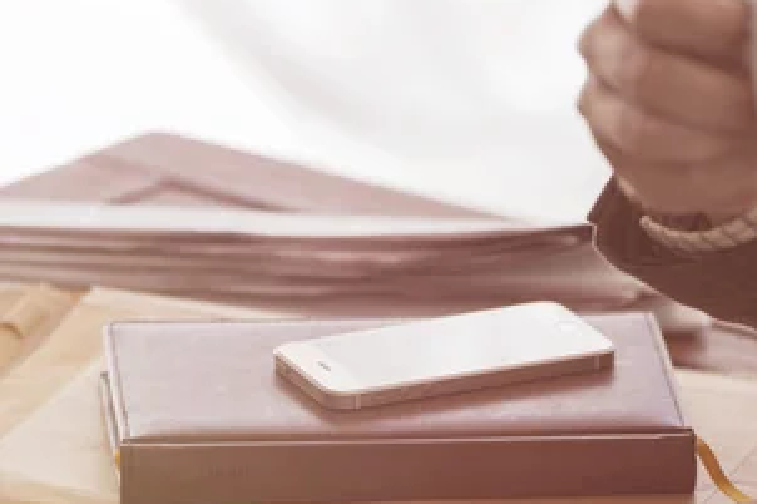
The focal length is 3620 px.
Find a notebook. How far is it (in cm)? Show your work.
Pixel: (384, 452)
Opposite edges: (109, 417), (690, 437)
Apparent size = sqrt((690 - 109)^2 + (437 - 417)^2) = 581 px
Real size: about 20.4 cm
Distance from the camera = focal length * real size / apparent size = 3620 * 20.4 / 581 = 127.1 cm
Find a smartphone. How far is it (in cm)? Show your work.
Pixel: (444, 354)
Opposite edges: (279, 372), (605, 337)
Apparent size = sqrt((605 - 279)^2 + (372 - 337)^2) = 328 px
Real size: about 11.8 cm
Distance from the camera = focal length * real size / apparent size = 3620 * 11.8 / 328 = 130.2 cm
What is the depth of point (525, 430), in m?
1.27
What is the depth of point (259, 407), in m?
1.27
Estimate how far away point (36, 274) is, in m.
1.48
